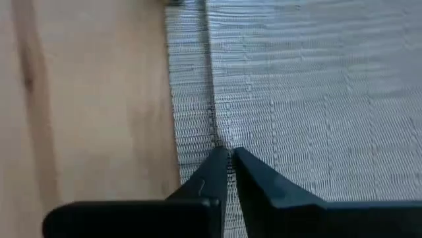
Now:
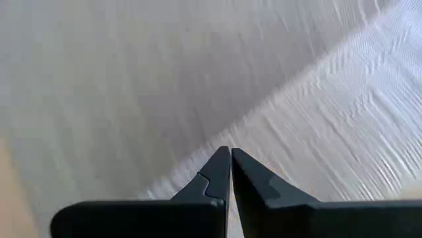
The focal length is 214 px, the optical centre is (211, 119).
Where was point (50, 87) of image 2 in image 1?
out of view
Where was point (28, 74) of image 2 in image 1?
out of view
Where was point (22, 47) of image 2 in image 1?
out of view
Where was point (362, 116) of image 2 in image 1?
out of view
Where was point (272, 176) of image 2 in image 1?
on the gripper
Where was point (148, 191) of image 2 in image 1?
out of view
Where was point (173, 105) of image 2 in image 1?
out of view
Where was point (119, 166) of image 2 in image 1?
out of view
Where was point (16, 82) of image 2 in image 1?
out of view
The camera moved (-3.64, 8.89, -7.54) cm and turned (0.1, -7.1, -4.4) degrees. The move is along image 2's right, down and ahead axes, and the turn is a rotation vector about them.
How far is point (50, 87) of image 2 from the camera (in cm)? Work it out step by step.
Same point in image 1: out of view, so can't triangulate
Depth by eye ~ 16.0 cm
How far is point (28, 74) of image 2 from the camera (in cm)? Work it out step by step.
Same point in image 1: out of view, so can't triangulate
Depth by eye ~ 15.9 cm
